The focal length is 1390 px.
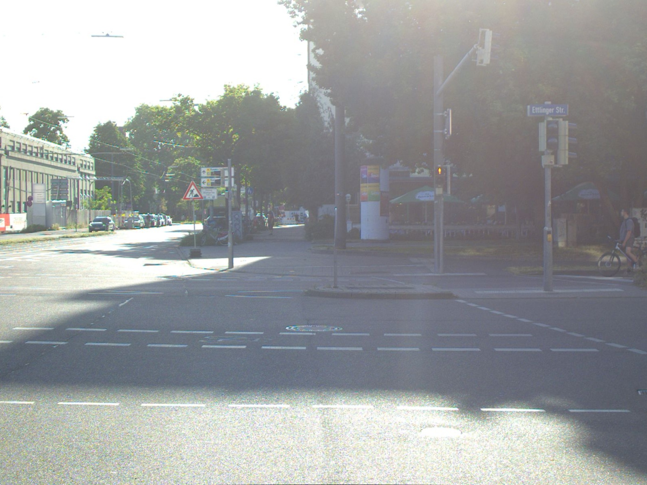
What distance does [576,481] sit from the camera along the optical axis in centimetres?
852

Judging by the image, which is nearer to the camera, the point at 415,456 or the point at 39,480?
the point at 39,480

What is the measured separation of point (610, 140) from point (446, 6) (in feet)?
25.2

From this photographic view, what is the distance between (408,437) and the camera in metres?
10.0

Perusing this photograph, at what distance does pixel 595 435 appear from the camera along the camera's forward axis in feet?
33.9

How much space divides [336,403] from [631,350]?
595 centimetres

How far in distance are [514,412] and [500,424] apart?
748mm

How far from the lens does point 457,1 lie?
1819 inches

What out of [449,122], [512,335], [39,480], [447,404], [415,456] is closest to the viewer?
[39,480]

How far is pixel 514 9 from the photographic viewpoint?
45.6 m

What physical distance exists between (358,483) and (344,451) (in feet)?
3.58

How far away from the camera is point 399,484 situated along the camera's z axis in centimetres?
842

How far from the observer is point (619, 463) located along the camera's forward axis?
913cm

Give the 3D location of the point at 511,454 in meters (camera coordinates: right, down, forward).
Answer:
(1.28, 1.43, 9.45)

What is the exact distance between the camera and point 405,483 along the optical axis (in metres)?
8.33

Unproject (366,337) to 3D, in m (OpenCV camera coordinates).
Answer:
(0.56, 1.22, 18.01)

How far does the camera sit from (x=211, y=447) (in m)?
9.45

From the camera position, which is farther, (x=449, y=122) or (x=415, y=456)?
(x=449, y=122)

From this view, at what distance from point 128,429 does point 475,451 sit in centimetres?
259

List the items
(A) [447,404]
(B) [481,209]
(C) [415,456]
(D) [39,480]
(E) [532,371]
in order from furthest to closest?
(B) [481,209] > (E) [532,371] > (A) [447,404] > (C) [415,456] > (D) [39,480]

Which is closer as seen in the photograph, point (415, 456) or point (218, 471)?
point (218, 471)

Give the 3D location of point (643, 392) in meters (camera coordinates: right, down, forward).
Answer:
(2.99, 1.39, 12.92)

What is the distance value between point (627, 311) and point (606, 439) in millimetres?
11994
